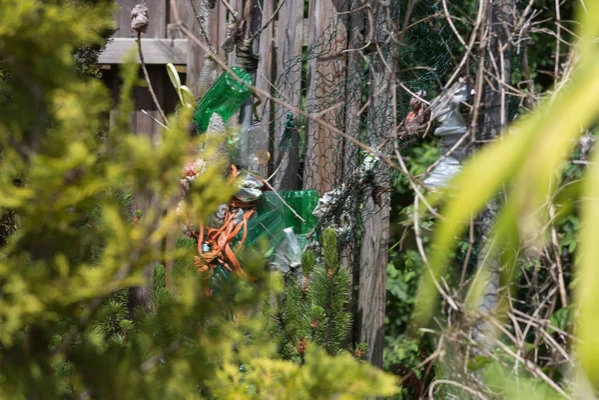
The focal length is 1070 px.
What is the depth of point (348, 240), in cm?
263.2
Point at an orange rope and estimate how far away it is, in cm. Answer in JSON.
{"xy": [224, 238], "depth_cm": 263.0}
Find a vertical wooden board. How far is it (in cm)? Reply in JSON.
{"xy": [375, 212], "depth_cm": 263.5}
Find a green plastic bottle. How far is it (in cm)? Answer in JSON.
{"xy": [224, 97], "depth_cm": 268.6}
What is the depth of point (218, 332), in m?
1.779
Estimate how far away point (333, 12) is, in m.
2.669
